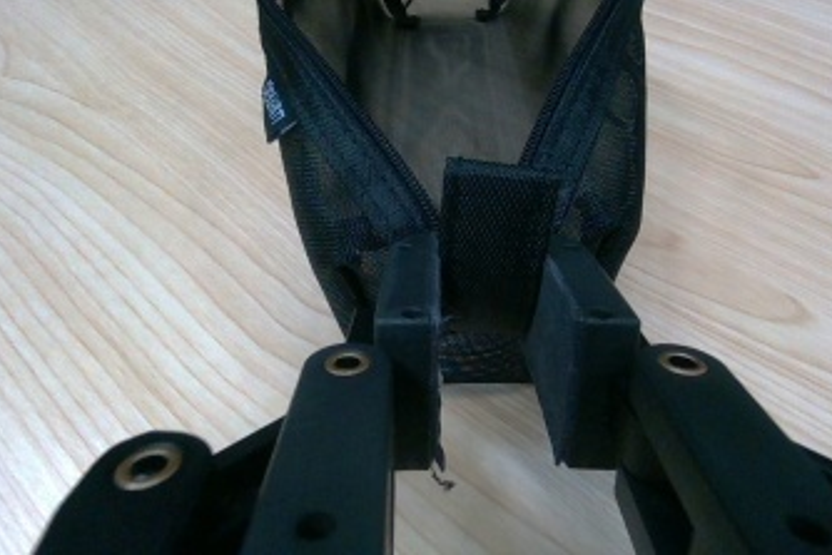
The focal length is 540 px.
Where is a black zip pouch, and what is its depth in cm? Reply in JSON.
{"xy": [454, 93], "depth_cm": 23.2}
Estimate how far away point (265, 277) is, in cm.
17.9
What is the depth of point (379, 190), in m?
0.101
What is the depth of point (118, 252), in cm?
18.7
